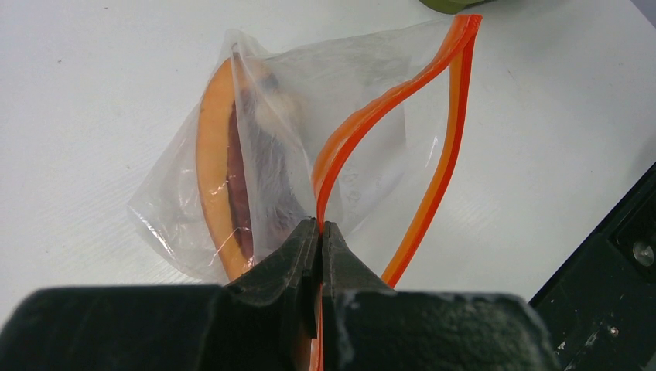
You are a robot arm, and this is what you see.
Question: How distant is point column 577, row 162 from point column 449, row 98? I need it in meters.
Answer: 0.187 metres

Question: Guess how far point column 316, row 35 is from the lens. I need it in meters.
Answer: 0.386 metres

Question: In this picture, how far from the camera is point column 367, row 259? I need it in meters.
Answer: 0.332 metres

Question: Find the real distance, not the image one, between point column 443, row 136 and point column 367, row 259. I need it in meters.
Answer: 0.170 metres

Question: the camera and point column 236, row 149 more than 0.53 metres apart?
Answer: Nope

